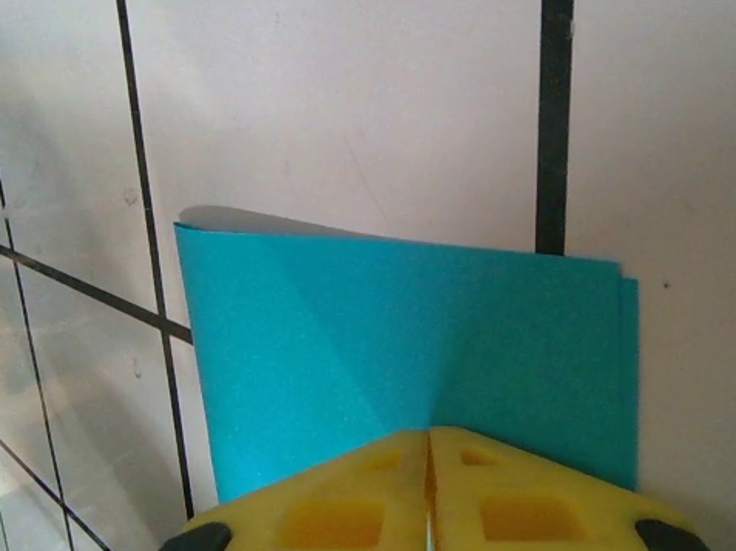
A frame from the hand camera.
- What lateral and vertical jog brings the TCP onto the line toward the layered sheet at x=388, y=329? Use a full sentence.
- Aligning the claw with the layered sheet at x=388, y=329 in the gripper's own frame takes 7 millimeters to the left and 17 millimeters up.
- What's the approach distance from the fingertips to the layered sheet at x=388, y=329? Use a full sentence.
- In the pointing direction, the distance still to close between the jaws and the layered sheet at x=388, y=329 is 11 millimeters.
